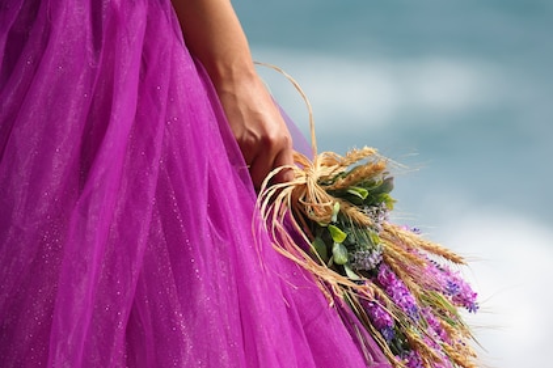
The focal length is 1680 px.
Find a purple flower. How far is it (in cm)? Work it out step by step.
Pixel: (397, 291)
Opposite edges: (379, 266), (418, 317)
Apparent span = sqrt((418 - 379)^2 + (317 - 266)^2) = 64 px
Actual span: about 6.9 cm
Depth = focal length * actual span / apparent span = 1680 * 6.9 / 64 = 181.1 cm
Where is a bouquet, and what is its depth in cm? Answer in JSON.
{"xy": [379, 271], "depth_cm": 181.0}
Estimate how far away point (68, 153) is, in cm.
163.1
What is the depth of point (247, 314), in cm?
162.0
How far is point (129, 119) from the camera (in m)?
1.638
